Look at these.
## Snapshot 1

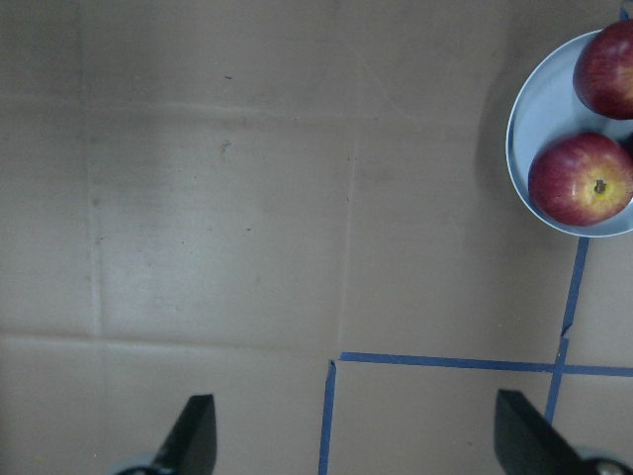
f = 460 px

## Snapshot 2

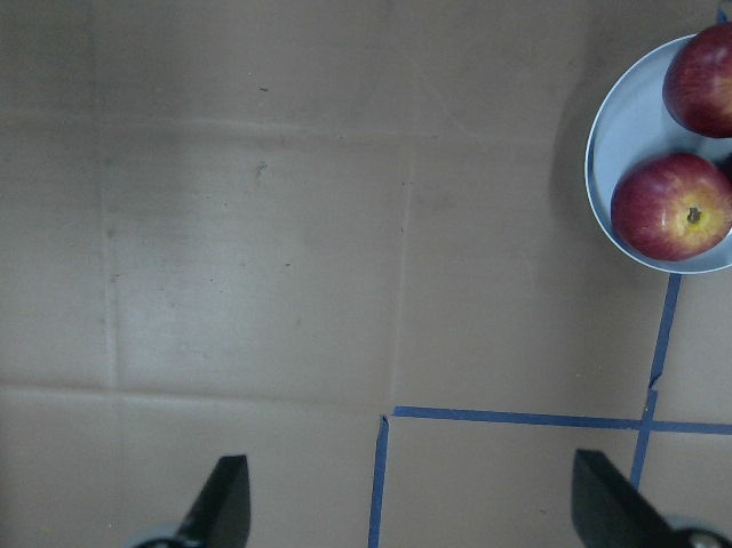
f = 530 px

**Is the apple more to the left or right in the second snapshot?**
right

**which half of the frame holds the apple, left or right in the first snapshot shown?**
right

